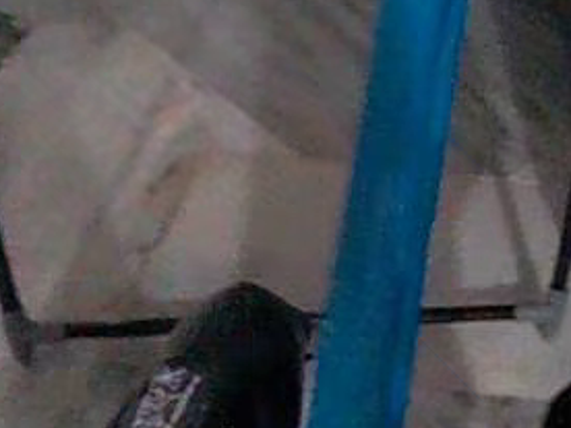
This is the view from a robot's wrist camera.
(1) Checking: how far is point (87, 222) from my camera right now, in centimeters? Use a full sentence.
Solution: Along the camera's viewing axis, point (87, 222) is 91.9 cm out.
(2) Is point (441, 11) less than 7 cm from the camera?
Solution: no
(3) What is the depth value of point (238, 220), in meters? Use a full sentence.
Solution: In this image, the depth of point (238, 220) is roughly 0.920 m.
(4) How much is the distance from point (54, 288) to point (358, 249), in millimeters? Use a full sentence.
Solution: distance from point (54, 288) to point (358, 249) is roughly 834 mm
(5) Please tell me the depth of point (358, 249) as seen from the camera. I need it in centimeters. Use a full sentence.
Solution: The distance from the camera to point (358, 249) is 8.0 cm.
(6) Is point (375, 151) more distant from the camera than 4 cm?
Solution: yes
